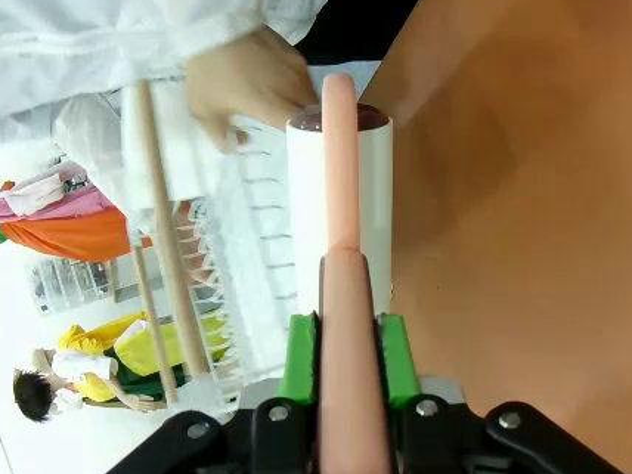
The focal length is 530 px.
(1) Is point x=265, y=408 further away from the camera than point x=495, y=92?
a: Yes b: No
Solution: b
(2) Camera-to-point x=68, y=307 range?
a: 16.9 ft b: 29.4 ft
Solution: a
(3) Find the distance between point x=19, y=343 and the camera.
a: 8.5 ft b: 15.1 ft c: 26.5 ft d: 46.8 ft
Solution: b
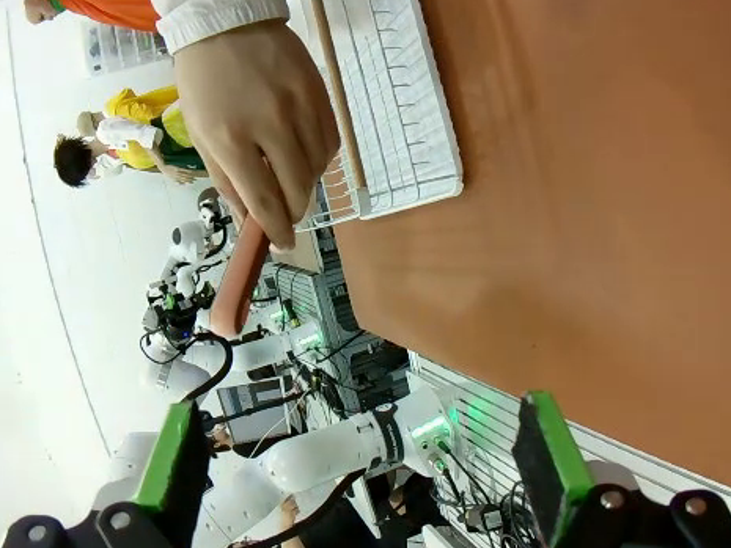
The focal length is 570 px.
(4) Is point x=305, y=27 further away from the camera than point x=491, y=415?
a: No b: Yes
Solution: a
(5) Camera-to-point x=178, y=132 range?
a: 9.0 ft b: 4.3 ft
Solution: a
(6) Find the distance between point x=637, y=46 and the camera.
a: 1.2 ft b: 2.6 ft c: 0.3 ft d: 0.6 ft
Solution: a
